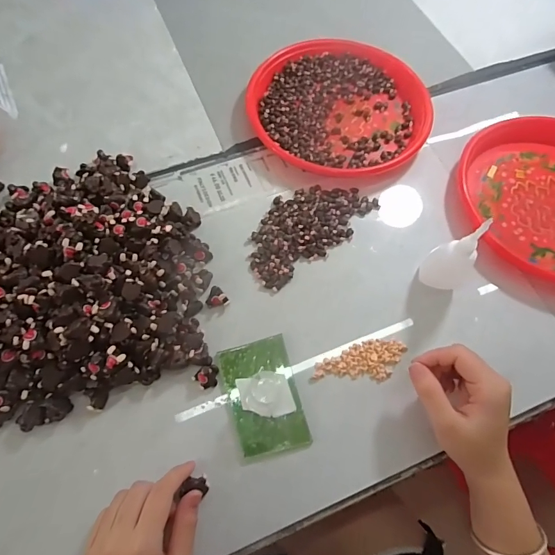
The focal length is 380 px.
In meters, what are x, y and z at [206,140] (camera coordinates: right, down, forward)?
(-0.093, -0.180, 0.503)

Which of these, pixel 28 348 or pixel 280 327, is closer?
pixel 28 348

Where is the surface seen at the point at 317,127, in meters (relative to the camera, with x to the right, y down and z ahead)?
(0.053, -0.199, 0.511)

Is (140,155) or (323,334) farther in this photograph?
(140,155)

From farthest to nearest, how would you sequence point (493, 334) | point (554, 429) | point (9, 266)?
point (554, 429) > point (493, 334) > point (9, 266)

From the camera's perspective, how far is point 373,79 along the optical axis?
0.546 m

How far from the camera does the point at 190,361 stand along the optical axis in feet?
1.217

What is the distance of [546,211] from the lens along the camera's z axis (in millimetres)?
473

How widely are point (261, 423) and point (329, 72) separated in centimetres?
47.9

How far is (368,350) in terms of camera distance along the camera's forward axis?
0.394 metres

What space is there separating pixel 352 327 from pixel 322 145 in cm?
24.2

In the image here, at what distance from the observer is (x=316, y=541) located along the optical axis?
48.2cm

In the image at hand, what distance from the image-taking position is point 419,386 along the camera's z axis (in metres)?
0.332

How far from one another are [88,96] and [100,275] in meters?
0.296

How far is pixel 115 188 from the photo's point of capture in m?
0.441

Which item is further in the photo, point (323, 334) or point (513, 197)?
point (513, 197)

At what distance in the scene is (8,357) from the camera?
33.9 centimetres

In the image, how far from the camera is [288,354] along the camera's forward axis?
0.388m

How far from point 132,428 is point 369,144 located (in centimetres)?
42.7

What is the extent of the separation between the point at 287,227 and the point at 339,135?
0.162m

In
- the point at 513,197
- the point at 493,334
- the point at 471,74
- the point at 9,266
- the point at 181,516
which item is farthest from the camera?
the point at 471,74

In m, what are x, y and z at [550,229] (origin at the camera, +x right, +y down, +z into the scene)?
(0.324, -0.057, 0.464)

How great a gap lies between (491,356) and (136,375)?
36.0 cm
